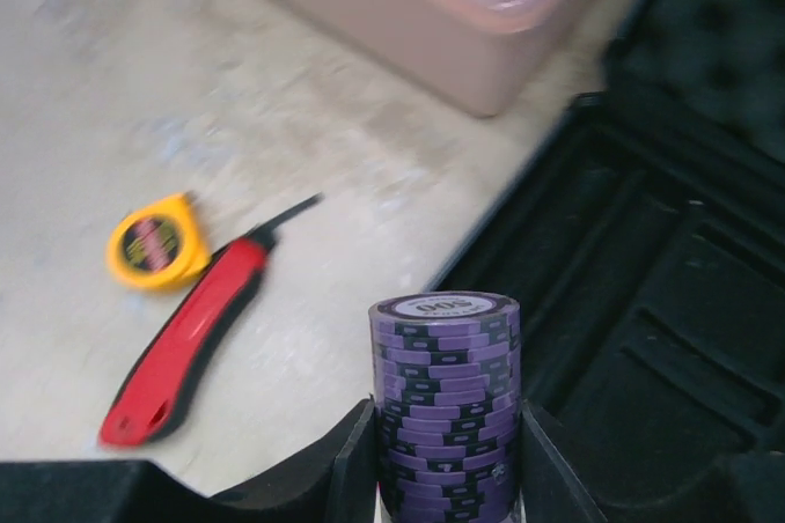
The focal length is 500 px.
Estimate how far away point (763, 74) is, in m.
0.291
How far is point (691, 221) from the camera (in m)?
0.325
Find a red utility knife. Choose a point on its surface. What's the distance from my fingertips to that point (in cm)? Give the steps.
Where the fingertips would meet: pixel (451, 408), depth ≈ 14.6 cm
Red utility knife: pixel (152, 404), depth ≈ 29.1 cm
Forward = object depth - fingertip depth = 29.1 - 14.6 = 14.5 cm
Right of the fingertips ≈ -17.7 cm
Down from the fingertips ≈ 3.4 cm
Total distance = √(forward² + right² + down²) = √(14.5² + (-17.7)² + 3.4²) = 23.1 cm
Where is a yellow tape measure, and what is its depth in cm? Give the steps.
Position in the image: (159, 253)
Edges: (110, 268), (199, 232)
Size in the image = √((199 - 110)² + (268 - 232)²) = 96 px
Real size ≈ 5.8 cm
Depth = focal length × real size / size in the image = 500 × 5.8 / 96 = 30.2 cm
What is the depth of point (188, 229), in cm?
32.2
